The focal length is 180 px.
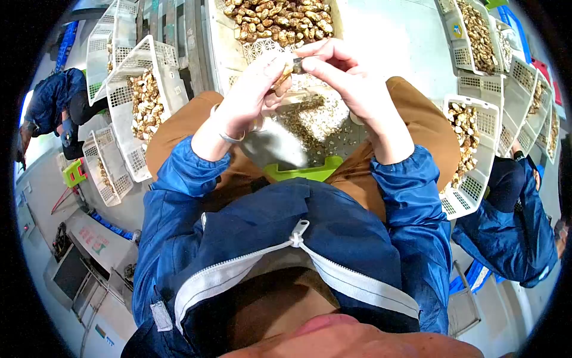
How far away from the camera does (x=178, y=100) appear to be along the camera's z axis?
476mm

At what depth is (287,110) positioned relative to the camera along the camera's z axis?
72.9cm

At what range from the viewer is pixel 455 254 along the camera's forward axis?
3.946 feet

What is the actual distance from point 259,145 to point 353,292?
792 millimetres

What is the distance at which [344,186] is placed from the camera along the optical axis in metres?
0.400

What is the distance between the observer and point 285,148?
82.0 centimetres

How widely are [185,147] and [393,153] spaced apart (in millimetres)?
302

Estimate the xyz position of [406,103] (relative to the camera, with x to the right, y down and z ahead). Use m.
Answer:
(0.255, -0.176, 0.342)

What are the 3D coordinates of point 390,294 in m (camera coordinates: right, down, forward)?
(0.058, 0.070, 0.086)

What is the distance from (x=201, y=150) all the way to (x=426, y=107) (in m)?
0.447

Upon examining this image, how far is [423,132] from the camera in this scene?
0.854ft

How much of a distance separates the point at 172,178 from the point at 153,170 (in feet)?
0.458

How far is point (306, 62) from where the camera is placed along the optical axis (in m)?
0.181

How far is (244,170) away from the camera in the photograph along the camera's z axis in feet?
1.385

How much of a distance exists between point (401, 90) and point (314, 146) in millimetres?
464

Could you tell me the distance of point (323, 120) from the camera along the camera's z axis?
0.736 metres

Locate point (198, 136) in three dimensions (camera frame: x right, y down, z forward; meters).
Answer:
(-0.143, -0.064, 0.236)
